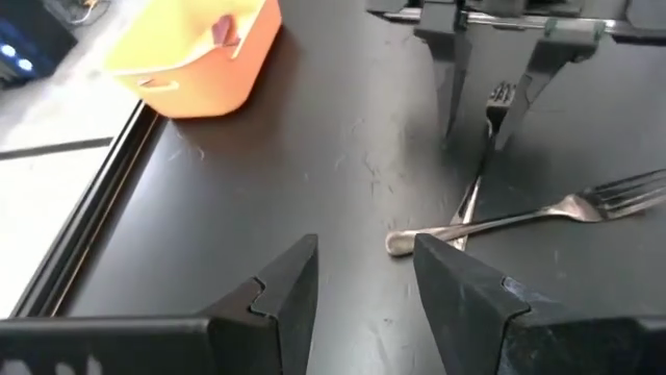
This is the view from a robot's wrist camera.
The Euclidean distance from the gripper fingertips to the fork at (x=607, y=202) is 19 cm.
